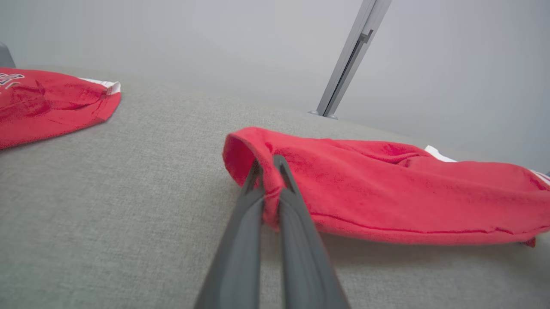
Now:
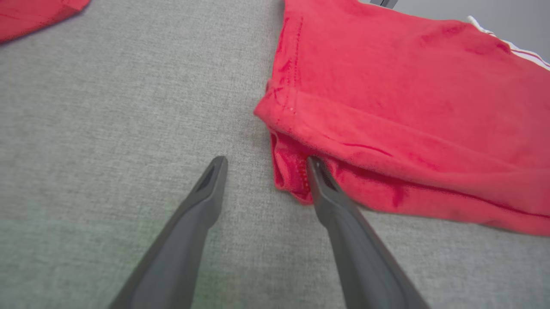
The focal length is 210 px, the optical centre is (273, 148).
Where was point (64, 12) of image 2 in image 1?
[95, 121]
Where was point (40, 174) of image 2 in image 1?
[69, 228]
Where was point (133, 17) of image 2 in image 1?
[143, 126]
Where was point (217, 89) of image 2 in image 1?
[197, 173]
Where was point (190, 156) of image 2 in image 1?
[176, 216]
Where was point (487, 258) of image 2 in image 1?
[382, 283]
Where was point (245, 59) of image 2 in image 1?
[218, 153]
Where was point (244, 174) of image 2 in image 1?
[212, 228]
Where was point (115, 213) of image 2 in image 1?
[121, 254]
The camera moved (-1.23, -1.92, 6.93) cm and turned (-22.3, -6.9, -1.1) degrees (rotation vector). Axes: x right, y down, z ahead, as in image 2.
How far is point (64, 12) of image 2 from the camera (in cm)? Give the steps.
Match in image 1: (95, 121)
Lens distortion: too large to triangulate
Depth ~ 13.9 cm
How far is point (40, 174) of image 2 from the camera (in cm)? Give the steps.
Match in image 1: (69, 228)
Lens distortion: too large to triangulate
Depth ~ 9.3 cm
